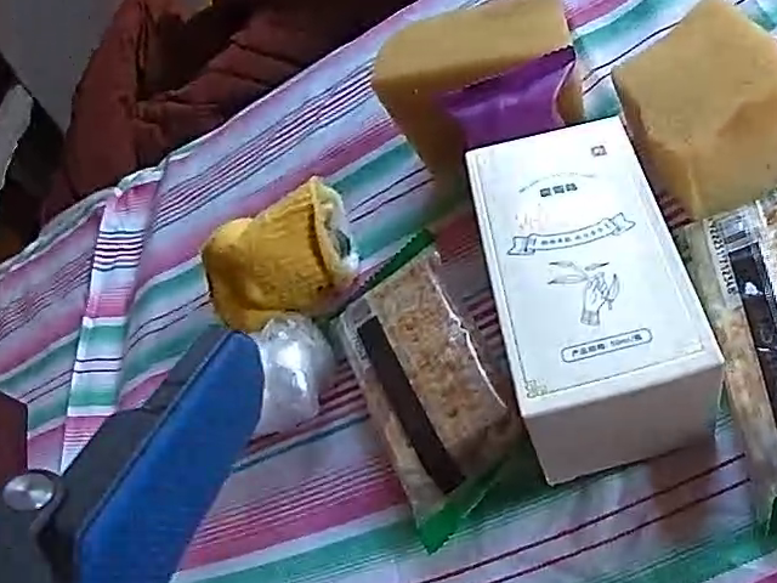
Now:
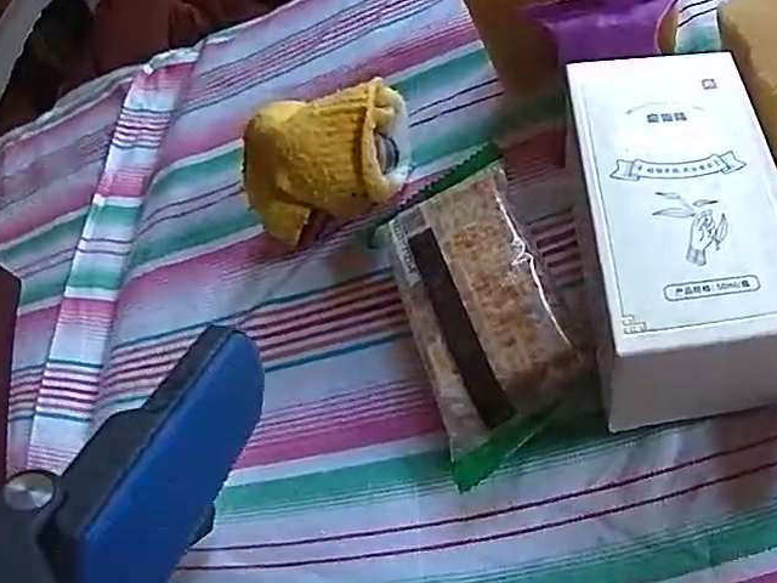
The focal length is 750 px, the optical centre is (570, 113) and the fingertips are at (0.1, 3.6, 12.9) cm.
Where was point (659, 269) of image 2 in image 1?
[556, 334]
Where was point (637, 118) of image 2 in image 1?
[531, 194]
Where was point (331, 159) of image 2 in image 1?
[292, 259]
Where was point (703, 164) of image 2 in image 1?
[594, 229]
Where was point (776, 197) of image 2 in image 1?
[664, 250]
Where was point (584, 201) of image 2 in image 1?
[489, 278]
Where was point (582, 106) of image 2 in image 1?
[480, 190]
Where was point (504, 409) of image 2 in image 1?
[455, 476]
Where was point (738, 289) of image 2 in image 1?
[631, 344]
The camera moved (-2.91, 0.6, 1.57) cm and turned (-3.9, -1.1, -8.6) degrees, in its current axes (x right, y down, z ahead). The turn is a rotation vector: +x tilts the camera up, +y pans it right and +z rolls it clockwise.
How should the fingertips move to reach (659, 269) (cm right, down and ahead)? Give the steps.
In image 1: (556, 334)
Lens distortion: small
With the camera's turn undone = (556, 334) rotated by (3.9, 1.1, 8.6) degrees = (542, 276)
Parallax in x = 542 - 659 = -117 px
Pixels from centre = 542 - 570 = -28 px
Depth = (focal length * move right - pixels from centre * move ahead) / parallax = (750 * (-2.91) - (-28) * 1.57) / (-117) = (-2182.5 - (-43.96)) / (-117) = -2138.54 / (-117) = 18.3 cm
Right of the camera = (x - centre x) * depth / focal length = (659 - 570) * 18.3 / 750 = 2.2 cm
Down from the camera = (y - centre y) * depth / focal length = (269 - 113) * 18.3 / 750 = 3.8 cm
From the fingertips = (right, down, depth) - fingertips = (2.2, 3.8, 18.3) - (0.1, 3.6, 12.9) = (2.1, 0.2, 5.4) cm
Between the fingers? no
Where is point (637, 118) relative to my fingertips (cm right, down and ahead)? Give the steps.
In image 1: (531, 194)
Lens distortion: small
With the camera's turn undone = (531, 194) rotated by (3.9, 1.1, 8.6) degrees = (538, 137)
Parallax in x = 538 - 637 = -99 px
Pixels from centre = 538 - 570 = -32 px
Depth = (focal length * move right - pixels from centre * move ahead) / parallax = (750 * (-2.91) - (-32) * 1.57) / (-99) = (-2182.5 - (-50.24)) / (-99) = -2132.26 / (-99) = 21.5 cm
Right of the camera = (x - centre x) * depth / focal length = (637 - 570) * 21.5 / 750 = 1.9 cm
Down from the camera = (y - centre y) * depth / focal length = (118 - 113) * 21.5 / 750 = 0.1 cm
From the fingertips = (right, down, depth) - fingertips = (1.9, 0.1, 21.5) - (0.1, 3.6, 12.9) = (1.8, -3.5, 8.6) cm
Between the fingers? no
